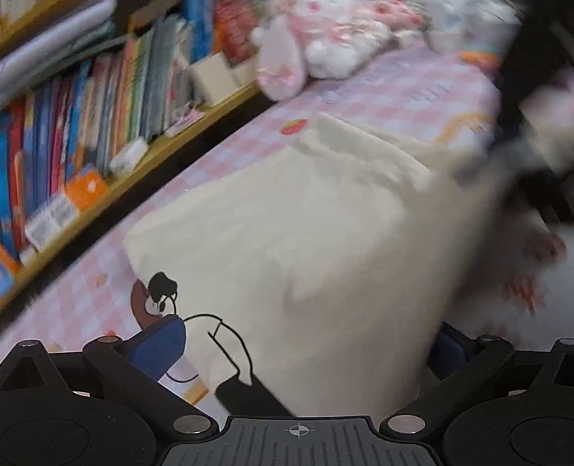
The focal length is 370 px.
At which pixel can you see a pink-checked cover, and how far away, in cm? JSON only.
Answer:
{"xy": [378, 97], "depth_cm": 42.7}

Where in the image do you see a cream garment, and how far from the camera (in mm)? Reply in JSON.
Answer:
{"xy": [300, 224], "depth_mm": 275}

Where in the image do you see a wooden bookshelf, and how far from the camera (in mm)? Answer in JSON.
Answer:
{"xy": [86, 216], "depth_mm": 475}

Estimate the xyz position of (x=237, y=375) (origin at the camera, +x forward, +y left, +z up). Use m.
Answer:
(0.200, 0.029, -0.082)

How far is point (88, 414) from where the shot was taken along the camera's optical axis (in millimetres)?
58

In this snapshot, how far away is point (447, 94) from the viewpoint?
36.8 cm

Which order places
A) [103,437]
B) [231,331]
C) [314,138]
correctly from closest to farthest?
1. [103,437]
2. [231,331]
3. [314,138]

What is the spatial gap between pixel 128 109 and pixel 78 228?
0.664ft

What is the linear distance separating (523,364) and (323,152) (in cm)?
28.5

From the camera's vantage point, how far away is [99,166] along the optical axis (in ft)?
1.733

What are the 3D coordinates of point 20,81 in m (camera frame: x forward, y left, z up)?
(0.376, 0.372, 0.207)

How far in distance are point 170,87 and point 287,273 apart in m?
0.444

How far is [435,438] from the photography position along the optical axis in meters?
0.057

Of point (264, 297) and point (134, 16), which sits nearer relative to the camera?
point (264, 297)

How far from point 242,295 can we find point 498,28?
0.540 meters

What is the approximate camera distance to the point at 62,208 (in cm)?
46.2

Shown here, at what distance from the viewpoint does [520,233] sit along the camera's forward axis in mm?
202

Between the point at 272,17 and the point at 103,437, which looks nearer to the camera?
the point at 103,437

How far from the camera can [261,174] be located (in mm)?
359

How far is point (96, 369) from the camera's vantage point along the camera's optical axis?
79 mm
